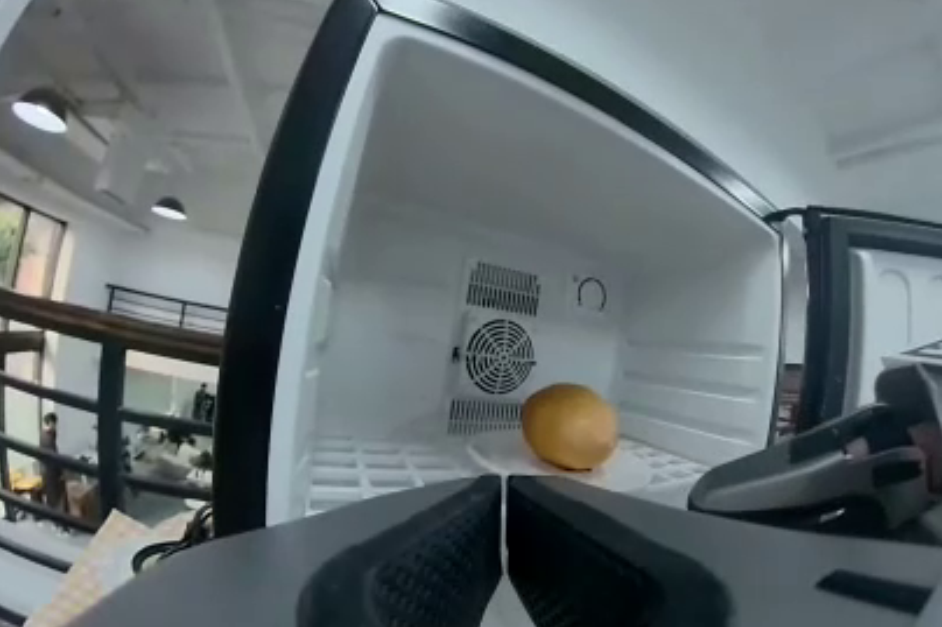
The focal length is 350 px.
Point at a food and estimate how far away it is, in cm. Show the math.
Position in the image: (570, 423)
Opposite edges: (523, 426), (616, 426)
Span in pixels = 616 - 523 = 93 px
Actual span ≈ 7.3 cm
Distance from the camera = focal length * actual span / span in pixels = 350 * 7.3 / 93 = 27.5 cm
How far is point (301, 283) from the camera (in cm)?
11.7
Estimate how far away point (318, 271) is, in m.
0.12
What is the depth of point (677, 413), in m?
0.35
